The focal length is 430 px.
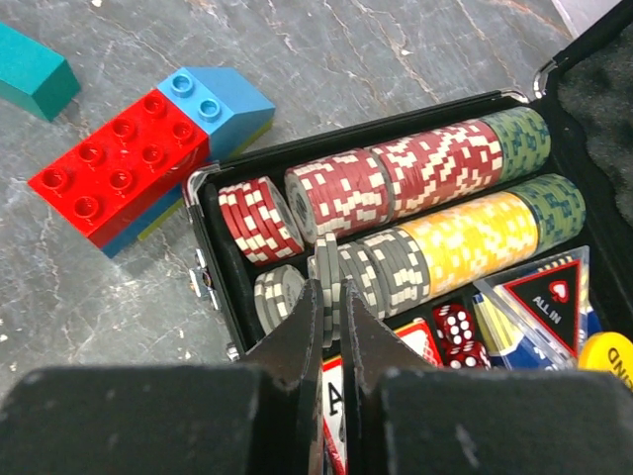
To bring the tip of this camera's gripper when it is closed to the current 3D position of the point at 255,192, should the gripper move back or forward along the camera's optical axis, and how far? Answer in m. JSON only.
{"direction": "forward", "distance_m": 0.039}

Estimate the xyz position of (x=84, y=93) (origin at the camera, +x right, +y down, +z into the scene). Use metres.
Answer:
(-0.122, -0.076, 0.230)

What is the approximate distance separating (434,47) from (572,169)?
0.125 metres

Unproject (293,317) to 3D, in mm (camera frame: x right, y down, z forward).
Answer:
(-6, 20, 106)

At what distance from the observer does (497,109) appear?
0.820 feet

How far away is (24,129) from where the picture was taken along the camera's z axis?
0.218 metres

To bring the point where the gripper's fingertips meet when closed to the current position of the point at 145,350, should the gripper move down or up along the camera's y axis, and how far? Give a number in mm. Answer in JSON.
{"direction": "down", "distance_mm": 35}

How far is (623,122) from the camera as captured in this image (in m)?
0.218

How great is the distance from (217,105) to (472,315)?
6.28 inches

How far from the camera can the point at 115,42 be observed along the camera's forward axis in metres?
0.242

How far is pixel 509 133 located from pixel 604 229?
0.077 metres

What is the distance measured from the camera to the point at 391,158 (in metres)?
0.202

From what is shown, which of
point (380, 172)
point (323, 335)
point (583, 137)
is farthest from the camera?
point (583, 137)

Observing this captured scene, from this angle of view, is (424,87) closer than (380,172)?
No

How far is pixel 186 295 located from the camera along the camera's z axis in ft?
0.697

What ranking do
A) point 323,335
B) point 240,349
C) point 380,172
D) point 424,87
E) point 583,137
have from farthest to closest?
point 424,87 > point 583,137 > point 380,172 > point 240,349 > point 323,335

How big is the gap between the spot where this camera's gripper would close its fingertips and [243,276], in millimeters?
47

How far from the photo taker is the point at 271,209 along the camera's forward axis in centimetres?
18.5

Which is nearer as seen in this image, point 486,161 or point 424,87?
point 486,161

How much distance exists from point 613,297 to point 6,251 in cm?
30.4

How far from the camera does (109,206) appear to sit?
0.556 feet

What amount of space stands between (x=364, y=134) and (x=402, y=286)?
8.3 centimetres

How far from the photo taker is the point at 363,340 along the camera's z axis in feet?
0.292

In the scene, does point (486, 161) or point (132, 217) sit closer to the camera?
point (132, 217)

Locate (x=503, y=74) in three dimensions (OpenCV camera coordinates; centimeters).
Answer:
(13.4, -11.6, 29.7)

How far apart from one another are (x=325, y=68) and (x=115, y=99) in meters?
0.122

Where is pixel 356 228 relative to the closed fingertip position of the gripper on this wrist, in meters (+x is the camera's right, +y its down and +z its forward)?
(0.013, -0.022, 0.054)
